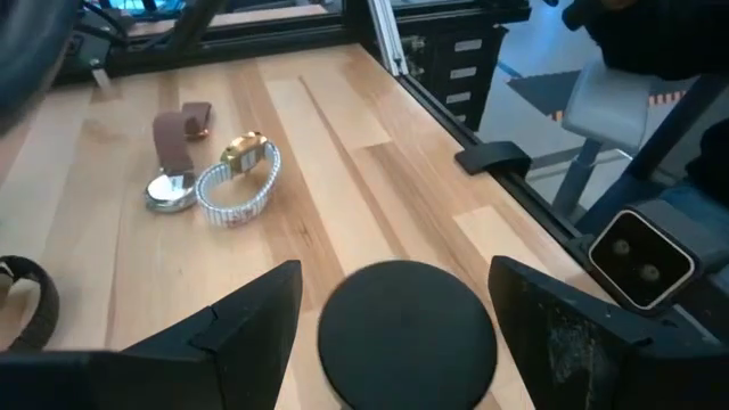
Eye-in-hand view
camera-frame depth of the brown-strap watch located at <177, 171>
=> 276 millimeters.
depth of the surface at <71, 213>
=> 263 millimeters.
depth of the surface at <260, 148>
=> 275 millimeters.
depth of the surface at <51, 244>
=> 241 millimeters.
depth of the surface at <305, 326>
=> 202 millimeters.
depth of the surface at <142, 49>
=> 419 millimeters.
